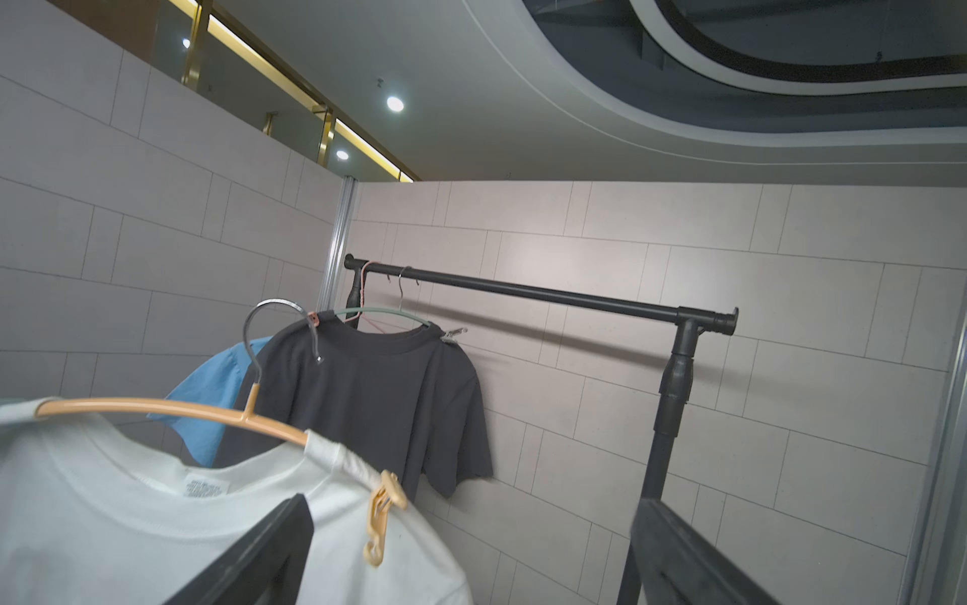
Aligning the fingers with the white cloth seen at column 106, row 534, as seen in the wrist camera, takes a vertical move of 14cm down.
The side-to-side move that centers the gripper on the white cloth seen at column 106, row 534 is 25cm left.
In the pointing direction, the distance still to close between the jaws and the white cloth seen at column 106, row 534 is 8cm.
